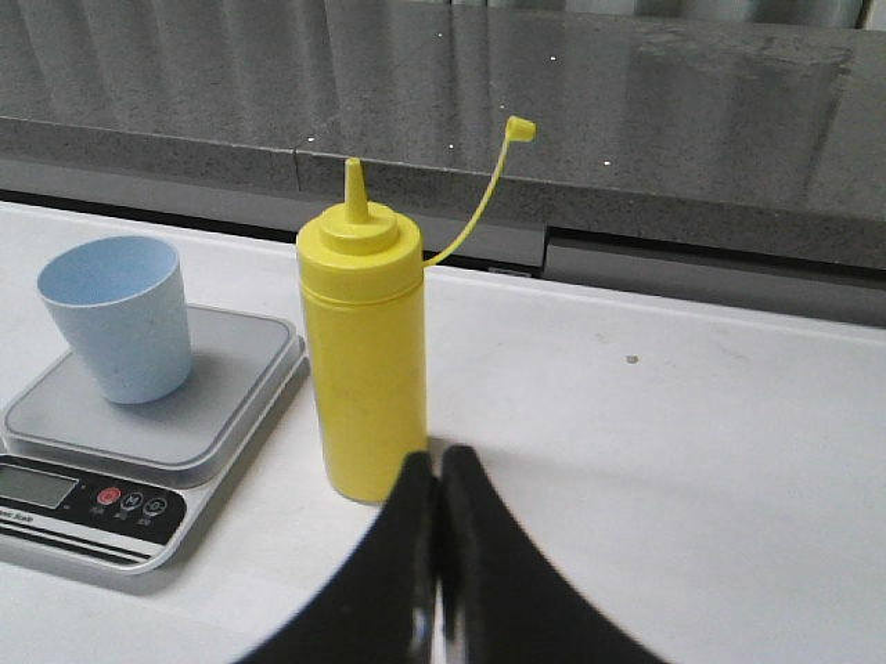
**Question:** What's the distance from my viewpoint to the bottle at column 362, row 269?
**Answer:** 0.31 m.

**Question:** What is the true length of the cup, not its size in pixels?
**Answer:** 0.10 m.

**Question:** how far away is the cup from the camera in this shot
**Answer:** 0.37 m.

